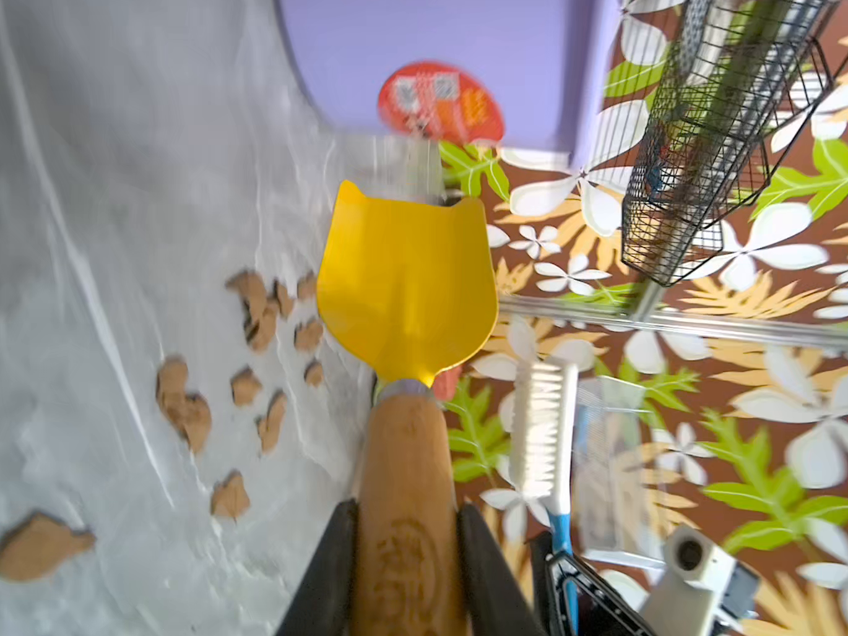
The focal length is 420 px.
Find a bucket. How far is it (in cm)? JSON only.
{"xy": [449, 31], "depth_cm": 20.4}
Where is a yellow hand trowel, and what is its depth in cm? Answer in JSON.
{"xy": [408, 289], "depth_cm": 16.0}
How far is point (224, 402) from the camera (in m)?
0.240
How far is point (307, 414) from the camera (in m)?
0.330
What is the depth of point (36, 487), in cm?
15.0
